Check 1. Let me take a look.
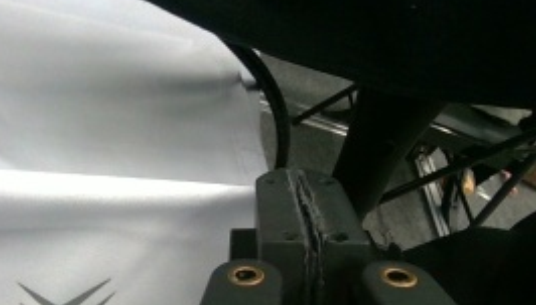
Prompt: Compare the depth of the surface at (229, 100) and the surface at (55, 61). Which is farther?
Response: the surface at (229, 100)

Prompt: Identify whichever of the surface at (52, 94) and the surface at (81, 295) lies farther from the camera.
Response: the surface at (52, 94)

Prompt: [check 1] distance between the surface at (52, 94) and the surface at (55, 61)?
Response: 2.5 centimetres

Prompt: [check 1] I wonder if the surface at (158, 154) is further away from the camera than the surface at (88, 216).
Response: yep

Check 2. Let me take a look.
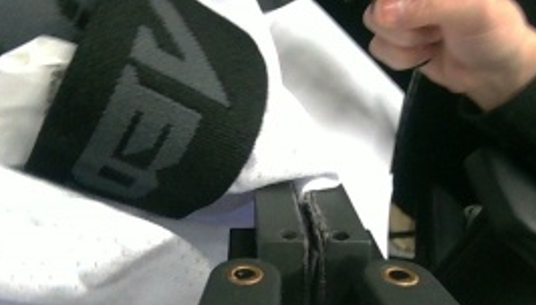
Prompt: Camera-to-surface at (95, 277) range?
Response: 8.5 centimetres

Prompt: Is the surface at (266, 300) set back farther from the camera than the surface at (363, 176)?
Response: nope

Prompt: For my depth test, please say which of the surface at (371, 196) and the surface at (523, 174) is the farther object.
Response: the surface at (523, 174)

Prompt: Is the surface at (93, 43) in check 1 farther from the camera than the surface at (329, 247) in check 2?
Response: yep

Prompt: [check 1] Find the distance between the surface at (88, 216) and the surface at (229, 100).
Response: 12.3 centimetres

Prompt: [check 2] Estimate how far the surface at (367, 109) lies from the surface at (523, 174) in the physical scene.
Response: 11.7 centimetres

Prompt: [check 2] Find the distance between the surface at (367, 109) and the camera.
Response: 34.0 centimetres

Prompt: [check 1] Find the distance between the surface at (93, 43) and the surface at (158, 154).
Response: 8.5 centimetres

